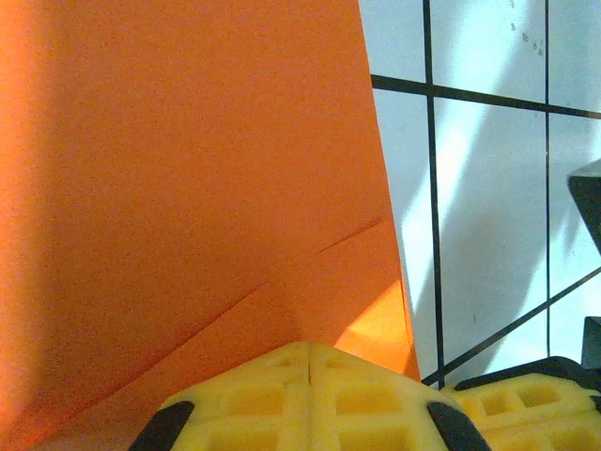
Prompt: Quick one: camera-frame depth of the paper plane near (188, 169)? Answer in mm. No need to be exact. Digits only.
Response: 73

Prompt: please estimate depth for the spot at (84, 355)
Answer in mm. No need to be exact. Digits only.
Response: 64

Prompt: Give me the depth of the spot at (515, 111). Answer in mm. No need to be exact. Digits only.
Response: 162

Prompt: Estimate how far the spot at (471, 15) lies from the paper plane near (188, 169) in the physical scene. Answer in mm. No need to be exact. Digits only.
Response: 127

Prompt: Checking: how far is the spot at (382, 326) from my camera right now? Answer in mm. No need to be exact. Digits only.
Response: 111

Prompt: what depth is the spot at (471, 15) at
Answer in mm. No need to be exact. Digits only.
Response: 137

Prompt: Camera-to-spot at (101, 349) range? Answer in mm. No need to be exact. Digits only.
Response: 66

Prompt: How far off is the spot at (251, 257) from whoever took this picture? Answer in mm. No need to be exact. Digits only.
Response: 83

